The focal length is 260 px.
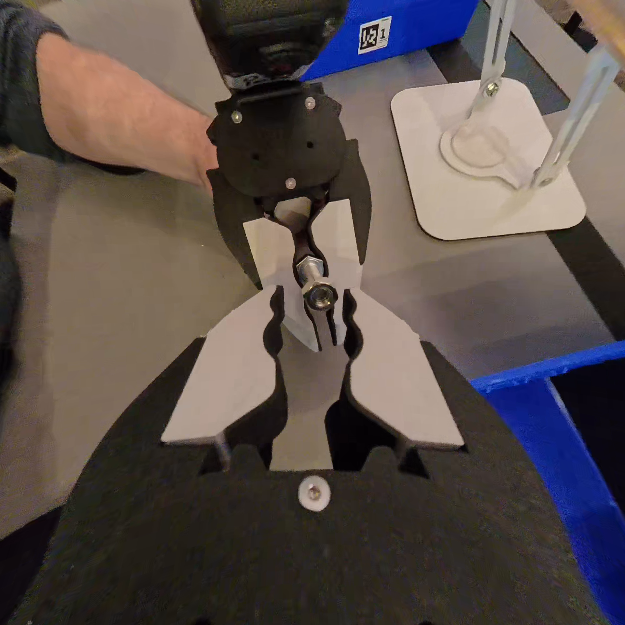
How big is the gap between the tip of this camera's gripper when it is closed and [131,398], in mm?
216

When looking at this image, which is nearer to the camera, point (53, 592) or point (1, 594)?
point (53, 592)

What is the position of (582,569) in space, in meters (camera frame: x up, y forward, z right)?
(-0.177, 0.180, 0.186)

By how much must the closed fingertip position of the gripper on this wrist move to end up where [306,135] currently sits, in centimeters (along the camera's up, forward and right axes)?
(8.6, 0.2, -0.4)

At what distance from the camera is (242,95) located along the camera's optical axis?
138 millimetres

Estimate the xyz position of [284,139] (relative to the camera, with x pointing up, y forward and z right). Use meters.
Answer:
(0.095, 0.144, -0.015)

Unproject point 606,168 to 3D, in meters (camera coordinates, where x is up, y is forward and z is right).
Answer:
(0.157, 0.286, 0.320)

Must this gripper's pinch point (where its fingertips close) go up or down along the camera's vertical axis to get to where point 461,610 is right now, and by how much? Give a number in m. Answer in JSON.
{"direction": "down", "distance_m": 0.053}

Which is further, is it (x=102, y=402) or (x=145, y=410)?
(x=102, y=402)

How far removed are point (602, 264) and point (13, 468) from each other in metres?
0.57

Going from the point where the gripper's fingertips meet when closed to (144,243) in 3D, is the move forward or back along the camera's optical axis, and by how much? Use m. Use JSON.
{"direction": "forward", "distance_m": 0.153}

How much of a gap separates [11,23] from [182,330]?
0.948 feet

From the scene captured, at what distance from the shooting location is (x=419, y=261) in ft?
0.88

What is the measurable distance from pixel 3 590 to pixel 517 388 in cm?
41.5

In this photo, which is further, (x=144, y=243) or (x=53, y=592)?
(x=144, y=243)

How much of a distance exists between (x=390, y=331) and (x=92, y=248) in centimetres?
35.2

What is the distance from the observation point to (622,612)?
17.2 cm

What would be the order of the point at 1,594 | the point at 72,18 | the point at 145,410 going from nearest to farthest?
the point at 145,410, the point at 1,594, the point at 72,18

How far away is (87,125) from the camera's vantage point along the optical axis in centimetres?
23.4

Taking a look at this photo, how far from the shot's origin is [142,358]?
0.25m

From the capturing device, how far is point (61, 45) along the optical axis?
226 millimetres

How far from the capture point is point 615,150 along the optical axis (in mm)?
292

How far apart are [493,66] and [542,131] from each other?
0.09 m

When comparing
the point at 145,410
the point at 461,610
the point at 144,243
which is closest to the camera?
the point at 461,610

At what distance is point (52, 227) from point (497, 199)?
0.51 meters

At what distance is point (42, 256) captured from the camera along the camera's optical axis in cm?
29.9

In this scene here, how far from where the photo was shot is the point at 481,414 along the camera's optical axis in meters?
0.07
